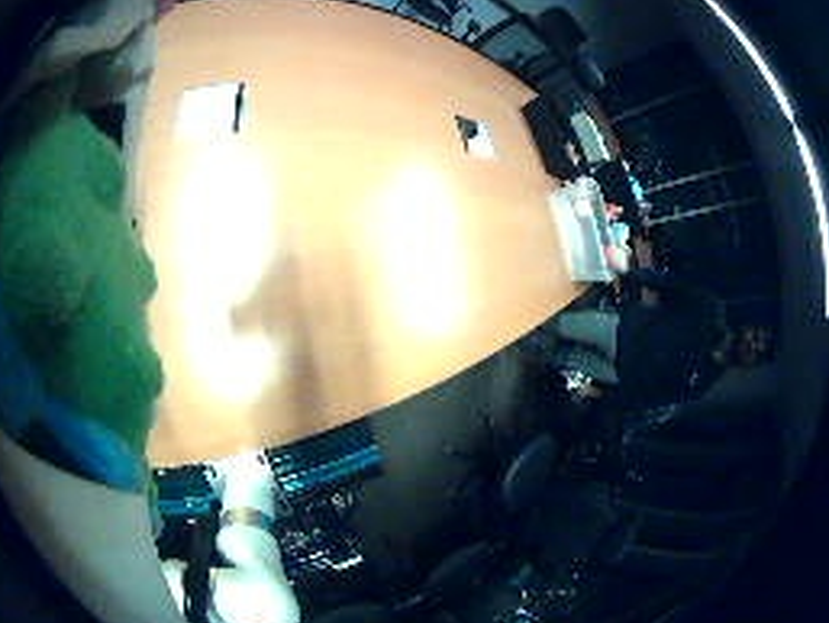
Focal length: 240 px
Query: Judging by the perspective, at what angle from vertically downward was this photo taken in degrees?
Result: roughly 33°
